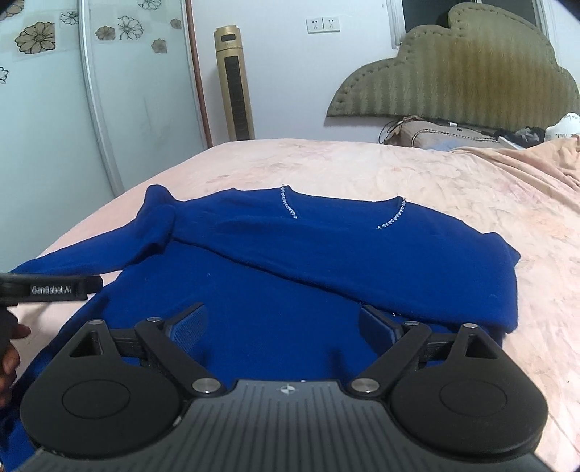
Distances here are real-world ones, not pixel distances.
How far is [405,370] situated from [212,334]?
0.590 ft

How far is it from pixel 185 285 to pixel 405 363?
0.245 meters

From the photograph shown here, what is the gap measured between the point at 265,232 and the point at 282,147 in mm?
438

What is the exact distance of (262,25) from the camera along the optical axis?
1.138 metres

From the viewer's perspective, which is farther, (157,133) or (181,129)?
(181,129)

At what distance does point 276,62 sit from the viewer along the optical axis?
1254 mm

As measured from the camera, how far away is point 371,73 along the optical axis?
115.5 centimetres

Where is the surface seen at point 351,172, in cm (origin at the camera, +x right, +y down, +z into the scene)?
(12.6, -13.6, 50.2)

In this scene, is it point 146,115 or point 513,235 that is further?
point 146,115

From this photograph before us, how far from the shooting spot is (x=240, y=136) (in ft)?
4.189

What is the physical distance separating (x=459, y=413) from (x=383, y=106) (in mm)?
1490

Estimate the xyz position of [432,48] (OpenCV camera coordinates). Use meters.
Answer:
(0.754, -1.002, 0.977)

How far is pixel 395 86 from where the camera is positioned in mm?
1159

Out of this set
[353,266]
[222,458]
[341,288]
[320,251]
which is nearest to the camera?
[222,458]

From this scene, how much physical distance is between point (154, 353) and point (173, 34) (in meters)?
1.624

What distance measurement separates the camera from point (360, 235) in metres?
0.313

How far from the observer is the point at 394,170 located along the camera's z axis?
19.34 inches

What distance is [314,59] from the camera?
1.204 meters

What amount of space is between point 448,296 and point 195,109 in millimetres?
1615

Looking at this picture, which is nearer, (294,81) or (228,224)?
(228,224)

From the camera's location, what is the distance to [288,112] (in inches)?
55.23

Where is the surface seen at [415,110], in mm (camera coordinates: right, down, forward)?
(685, -702, 1201)

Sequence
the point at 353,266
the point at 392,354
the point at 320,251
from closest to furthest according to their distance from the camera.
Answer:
the point at 392,354, the point at 353,266, the point at 320,251
